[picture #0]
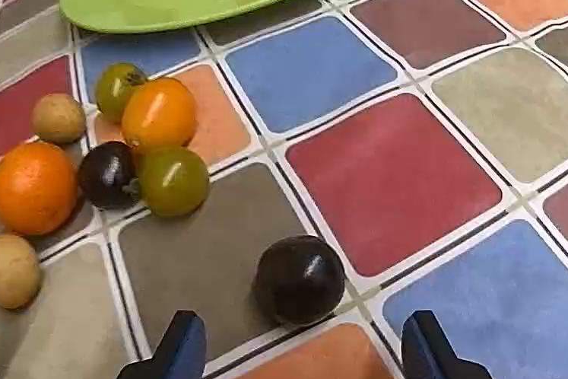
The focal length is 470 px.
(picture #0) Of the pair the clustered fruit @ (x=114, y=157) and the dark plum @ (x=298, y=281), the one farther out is the clustered fruit.
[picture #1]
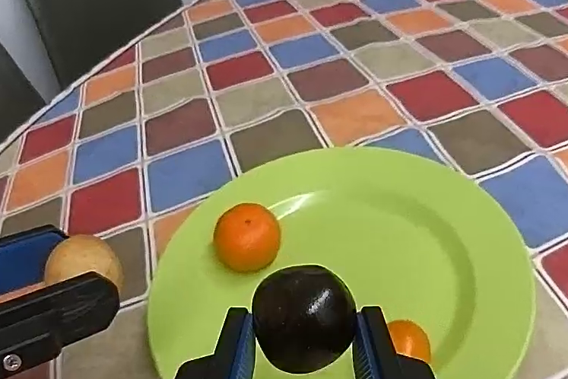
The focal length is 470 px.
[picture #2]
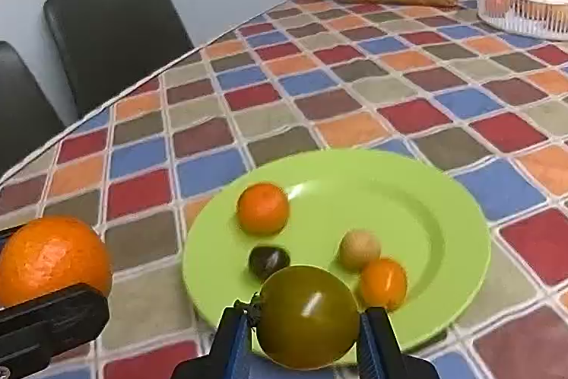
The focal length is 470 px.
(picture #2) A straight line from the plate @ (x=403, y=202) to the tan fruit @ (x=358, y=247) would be 3 inches long.
